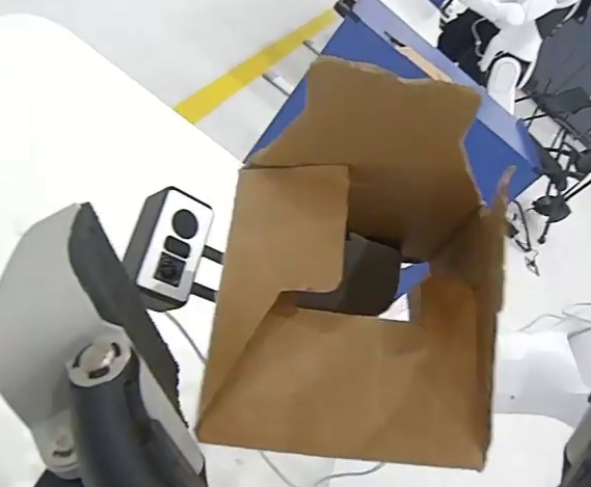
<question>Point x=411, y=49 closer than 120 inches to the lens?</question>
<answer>yes</answer>
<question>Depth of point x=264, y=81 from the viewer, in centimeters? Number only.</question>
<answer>245.3</answer>
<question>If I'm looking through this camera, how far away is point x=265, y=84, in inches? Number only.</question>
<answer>96.6</answer>
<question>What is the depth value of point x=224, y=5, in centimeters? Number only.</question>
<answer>273.5</answer>
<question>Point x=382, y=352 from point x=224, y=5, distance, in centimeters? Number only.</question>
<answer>293.8</answer>
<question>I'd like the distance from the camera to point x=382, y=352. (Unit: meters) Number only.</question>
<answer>0.149</answer>
